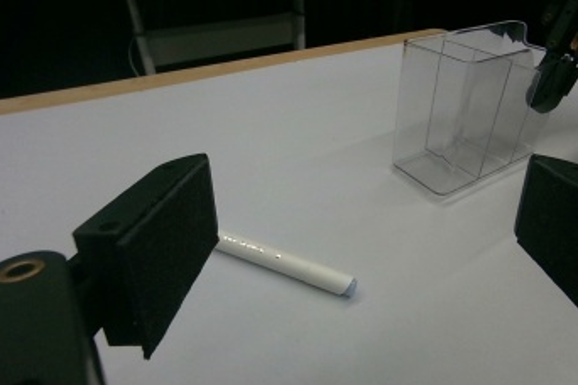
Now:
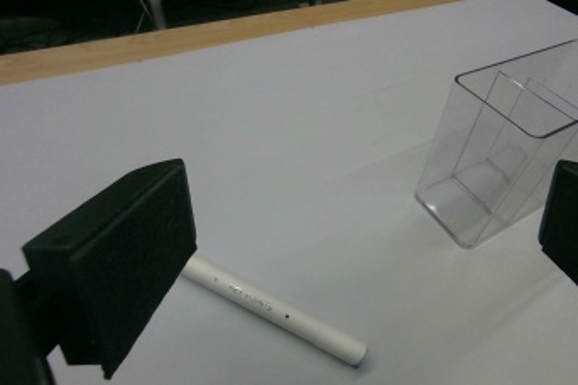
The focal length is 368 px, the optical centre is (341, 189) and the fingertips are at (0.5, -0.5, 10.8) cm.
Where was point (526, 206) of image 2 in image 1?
[488, 167]
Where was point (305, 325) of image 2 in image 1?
[293, 263]
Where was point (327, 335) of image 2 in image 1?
[314, 270]
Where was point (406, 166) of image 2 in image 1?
[377, 147]
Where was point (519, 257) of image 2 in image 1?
[487, 207]
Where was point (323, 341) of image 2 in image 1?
[311, 276]
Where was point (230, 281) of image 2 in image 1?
[227, 235]
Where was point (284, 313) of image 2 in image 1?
[274, 255]
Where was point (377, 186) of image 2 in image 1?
[356, 162]
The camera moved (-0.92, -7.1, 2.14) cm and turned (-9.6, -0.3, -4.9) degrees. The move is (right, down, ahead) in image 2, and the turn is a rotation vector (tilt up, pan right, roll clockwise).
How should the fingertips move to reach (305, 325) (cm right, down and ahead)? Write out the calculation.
Same point in image 1: (293, 263)
Lens distortion: small
Corrected for the turn = (293, 263) rotated by (9.6, 0.3, 4.9) degrees = (292, 196)
Parallax in y = 196 − 325 = -129 px
Pixels from centre = 196 − 189 = 7 px
Depth = (focal length × move down − pixels from centre × move ahead) / parallax = (368 × (-7.1) − 7 × 2.14) / (-129) = (-2612.8 − 14.98) / (-129) = -2627.78 / (-129) = 20.4 cm
Right of the camera = (x − centre x) × depth / focal length = (305 − 341) × 20.4 / 368 = -2.0 cm
Down from the camera = (y − centre y) × depth / focal length = (325 − 189) × 20.4 / 368 = 7.5 cm
From the fingertips = (right, down, depth) − fingertips = (-2.0, 7.5, 20.4) − (0.5, -0.5, 10.8) = (-2.5, 8.0, 9.6) cm
Between the fingers? no
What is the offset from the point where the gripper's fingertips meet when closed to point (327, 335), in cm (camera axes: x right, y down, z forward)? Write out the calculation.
Same point in image 1: (314, 270)
Lens distortion: small
Corrected for the turn = (314, 270) rotated by (9.6, 0.3, 4.9) degrees = (312, 205)
Parallax in y = 205 − 335 = -130 px
Pixels from centre = 205 − 189 = 16 px
Depth = (focal length × move down − pixels from centre × move ahead) / parallax = (368 × (-7.1) − 16 × 2.14) / (-130) = (-2612.8 − 34.24) / (-130) = -2647.04 / (-130) = 20.4 cm
Right of the camera = (x − centre x) × depth / focal length = (327 − 341) × 20.4 / 368 = -0.8 cm
Down from the camera = (y − centre y) × depth / focal length = (335 − 189) × 20.4 / 368 = 8.1 cm
From the fingertips = (right, down, depth) − fingertips = (-0.8, 8.1, 20.4) − (0.5, -0.5, 10.8) = (-1.3, 8.6, 9.6) cm
Between the fingers? no
